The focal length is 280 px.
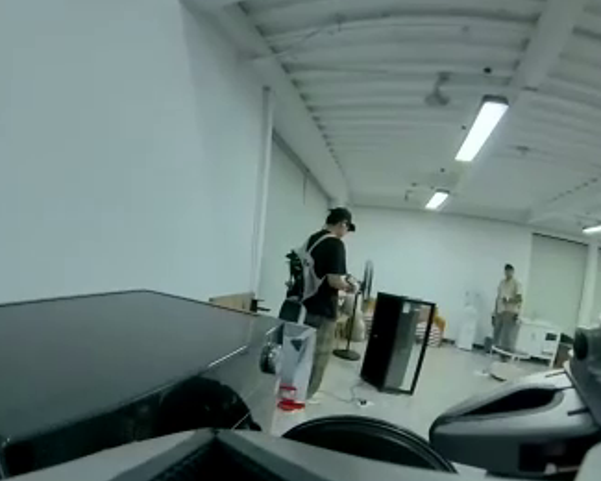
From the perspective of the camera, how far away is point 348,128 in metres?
3.384

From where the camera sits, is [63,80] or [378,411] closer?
[63,80]

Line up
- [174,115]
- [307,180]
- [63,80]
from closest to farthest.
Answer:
[63,80] → [174,115] → [307,180]

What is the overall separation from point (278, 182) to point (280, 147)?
387 millimetres

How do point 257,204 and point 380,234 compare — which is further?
point 380,234

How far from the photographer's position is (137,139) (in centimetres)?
99.8

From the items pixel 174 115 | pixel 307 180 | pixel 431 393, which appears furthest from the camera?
pixel 307 180

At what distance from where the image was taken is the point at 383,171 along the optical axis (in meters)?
4.732

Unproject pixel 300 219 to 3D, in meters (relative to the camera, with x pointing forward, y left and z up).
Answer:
(3.956, -0.004, 0.293)

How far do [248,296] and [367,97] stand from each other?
2.156 meters

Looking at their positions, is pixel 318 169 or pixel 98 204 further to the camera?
pixel 318 169

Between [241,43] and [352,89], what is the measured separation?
1202 mm

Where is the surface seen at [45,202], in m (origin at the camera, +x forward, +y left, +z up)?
(0.623, 0.755, 0.153)

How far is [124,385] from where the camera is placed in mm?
212

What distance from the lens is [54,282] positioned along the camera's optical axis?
65.0cm

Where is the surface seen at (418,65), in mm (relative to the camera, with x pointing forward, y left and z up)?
(2121, -979, 1356)

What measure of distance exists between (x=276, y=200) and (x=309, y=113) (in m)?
1.029

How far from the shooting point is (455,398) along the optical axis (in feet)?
9.477

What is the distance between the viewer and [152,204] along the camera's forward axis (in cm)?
109.5

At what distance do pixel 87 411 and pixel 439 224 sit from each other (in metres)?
6.270

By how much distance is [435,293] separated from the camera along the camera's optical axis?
549.1 centimetres

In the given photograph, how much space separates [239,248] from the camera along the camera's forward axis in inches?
75.73

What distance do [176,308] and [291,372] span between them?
123.2 centimetres
